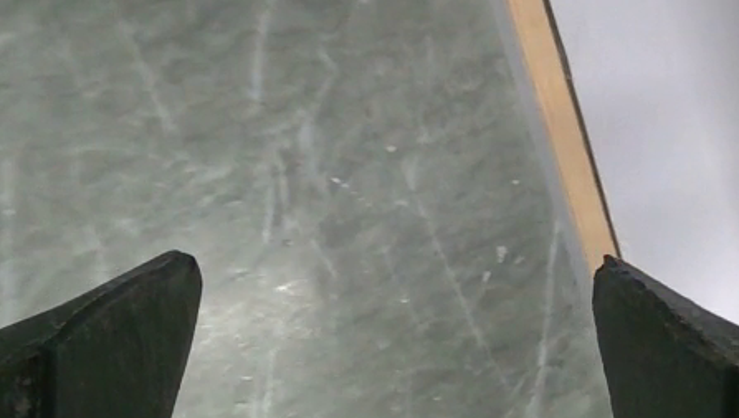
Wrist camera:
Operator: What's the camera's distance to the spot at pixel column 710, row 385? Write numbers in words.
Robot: eighty-six millimetres
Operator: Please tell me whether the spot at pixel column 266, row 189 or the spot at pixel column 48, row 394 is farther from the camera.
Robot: the spot at pixel column 266, row 189
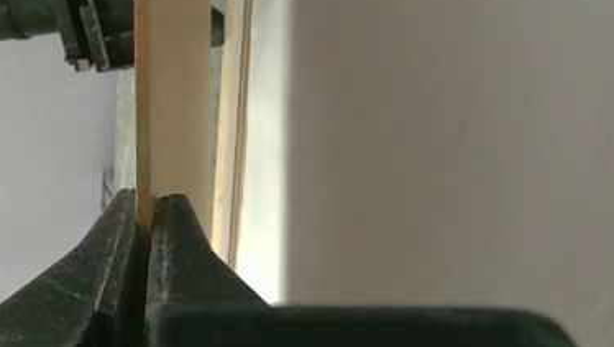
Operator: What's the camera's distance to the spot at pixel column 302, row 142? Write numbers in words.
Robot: four hundred nineteen millimetres
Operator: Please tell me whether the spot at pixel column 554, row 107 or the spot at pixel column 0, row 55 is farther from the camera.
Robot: the spot at pixel column 0, row 55
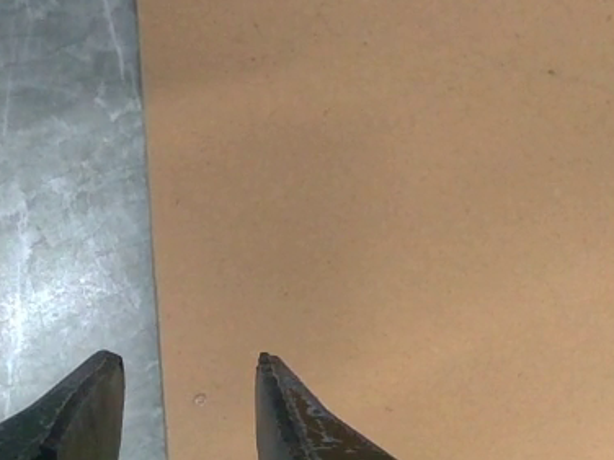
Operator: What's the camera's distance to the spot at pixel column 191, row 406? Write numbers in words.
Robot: two hundred sixty-eight millimetres
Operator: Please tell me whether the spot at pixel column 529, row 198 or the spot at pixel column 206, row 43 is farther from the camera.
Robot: the spot at pixel column 529, row 198
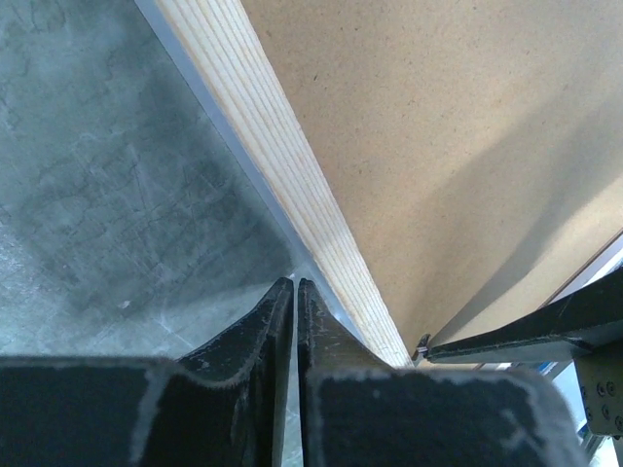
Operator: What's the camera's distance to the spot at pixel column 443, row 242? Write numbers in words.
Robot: one hundred eighty-five millimetres
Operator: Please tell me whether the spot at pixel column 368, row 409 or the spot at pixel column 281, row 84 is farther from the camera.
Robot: the spot at pixel column 281, row 84
